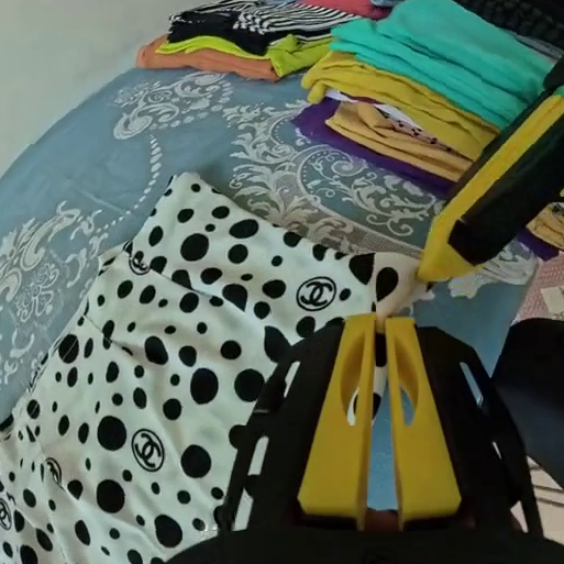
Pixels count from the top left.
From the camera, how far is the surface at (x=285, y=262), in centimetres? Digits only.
36.9
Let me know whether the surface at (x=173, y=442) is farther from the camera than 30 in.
nope
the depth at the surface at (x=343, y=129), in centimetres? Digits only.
46.4
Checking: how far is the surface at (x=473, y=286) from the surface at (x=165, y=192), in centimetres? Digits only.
44.7
